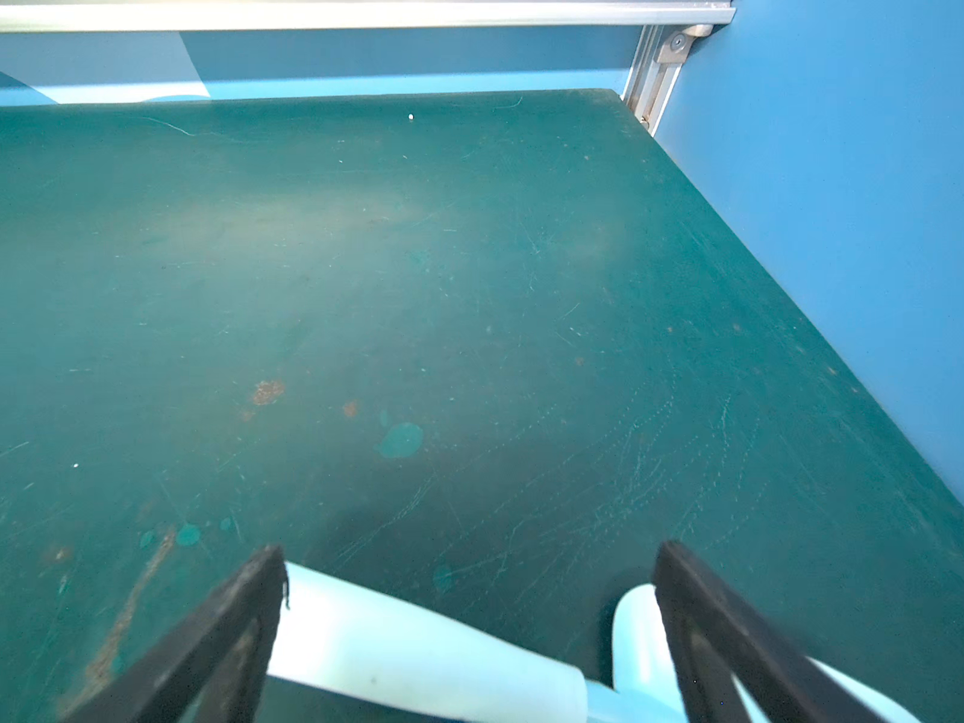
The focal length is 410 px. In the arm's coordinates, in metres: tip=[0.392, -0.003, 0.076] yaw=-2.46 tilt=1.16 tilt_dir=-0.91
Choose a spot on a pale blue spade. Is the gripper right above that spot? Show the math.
Pale blue spade: at (420, 650)
Where the gripper would land: (452, 604)
Offset right in the image ≈ -0.010 m
Offset up in the image ≈ -0.014 m
Image right, in the arm's axes = (cos(yaw), sin(yaw)) = (cos(-2.46), sin(-2.46)) = (-0.777, -0.630)
Image up, in the arm's axes = (-sin(yaw), cos(yaw)) = (0.630, -0.777)
Move = offset right × image right + offset up × image up = -0.010 × (-0.777, -0.630) + (-0.014) × (0.630, -0.777) = (-0.001, 0.017) m
Goal = tip + move = (0.392, -0.003) + (-0.001, 0.017) = (0.391, 0.014) m
Distance to move = √((-0.001)² + 0.017²) = 0.017 m
Lined up (within 0.02 m)? 0.017 < 0.02, so yes
